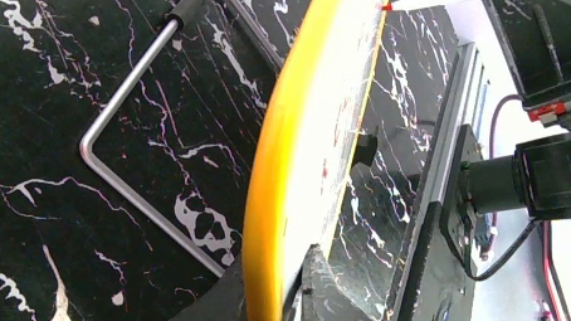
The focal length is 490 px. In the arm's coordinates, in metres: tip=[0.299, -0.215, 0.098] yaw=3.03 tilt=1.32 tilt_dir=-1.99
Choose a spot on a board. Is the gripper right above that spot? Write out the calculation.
Board: at (298, 105)
Spot straight below the gripper: (107, 286)
Error right in the picture ≈ -0.061 m (measured parallel to the ground, though from here the point appears right of the landing spot)
Error up in the picture ≈ 0.007 m
Picture right, in the arm's axes = (cos(yaw), sin(yaw)) = (cos(3.03), sin(3.03)) = (-0.994, 0.111)
Picture up, in the arm's axes = (-sin(yaw), cos(yaw)) = (-0.111, -0.994)
Move = error right * picture right + error up * picture up = -0.061 * (-0.994, 0.111) + 0.007 * (-0.111, -0.994) = (0.060, -0.014) m
New position = tip + move = (0.299, -0.215) + (0.060, -0.014) = (0.359, -0.229) m
Length of the move = sqrt(0.060^2 + (-0.014)^2) = 0.062 m
Lined up (within 0.02 m)? 0.062 >= 0.02, so no
